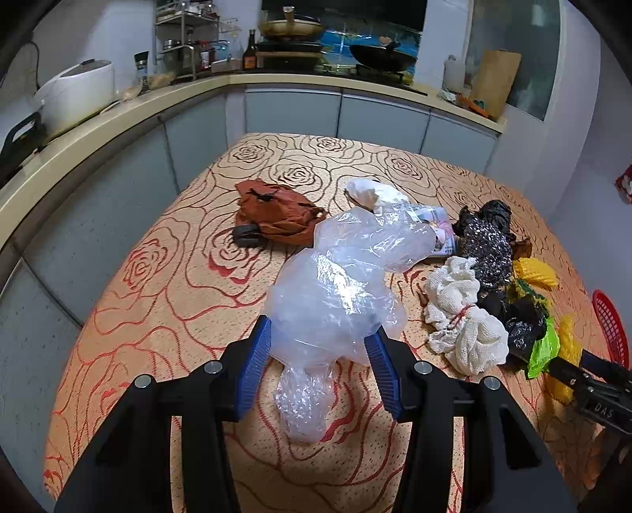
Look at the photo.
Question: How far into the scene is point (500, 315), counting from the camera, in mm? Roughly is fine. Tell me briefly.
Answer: Roughly 143 millimeters from the viewpoint.

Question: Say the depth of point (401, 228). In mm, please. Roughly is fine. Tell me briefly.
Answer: Roughly 135 millimeters.

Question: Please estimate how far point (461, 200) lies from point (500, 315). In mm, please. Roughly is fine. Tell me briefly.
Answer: They're about 243 millimeters apart.

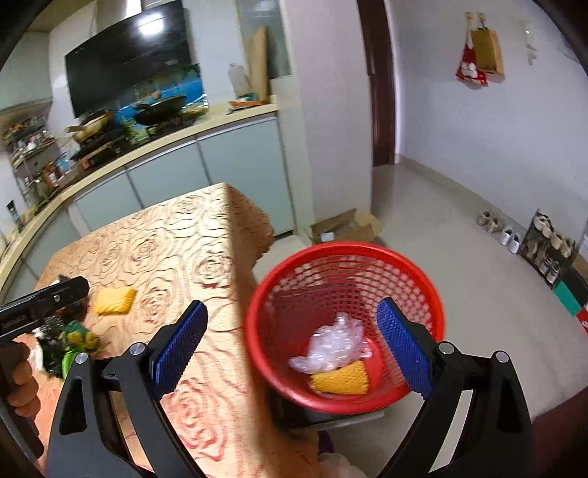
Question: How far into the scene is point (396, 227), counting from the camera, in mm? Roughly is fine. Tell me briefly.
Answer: Roughly 1330 millimeters from the viewpoint.

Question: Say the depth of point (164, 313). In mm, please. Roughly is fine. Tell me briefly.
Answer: Roughly 231 millimeters.

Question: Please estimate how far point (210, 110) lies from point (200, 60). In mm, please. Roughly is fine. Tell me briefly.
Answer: They're about 377 millimeters apart.

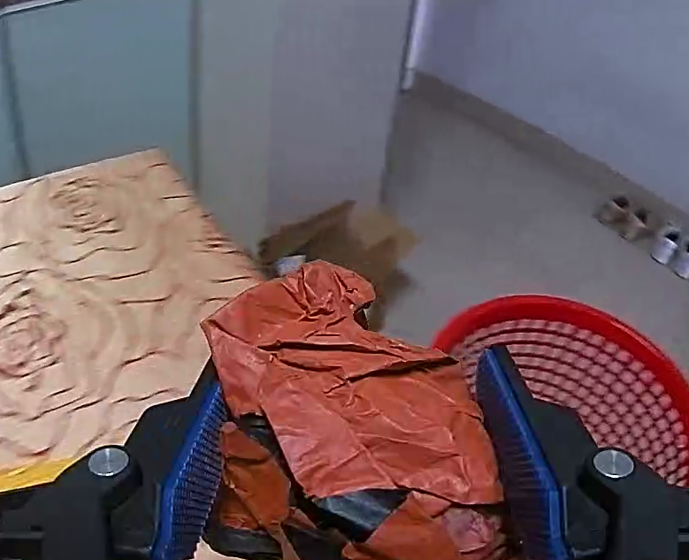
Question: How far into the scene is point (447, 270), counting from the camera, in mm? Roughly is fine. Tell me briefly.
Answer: Roughly 1465 millimeters from the viewpoint.

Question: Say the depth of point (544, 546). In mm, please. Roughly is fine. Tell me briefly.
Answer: Roughly 66 millimeters.

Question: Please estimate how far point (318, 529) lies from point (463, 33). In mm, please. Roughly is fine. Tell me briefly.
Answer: They're about 2362 millimeters apart.

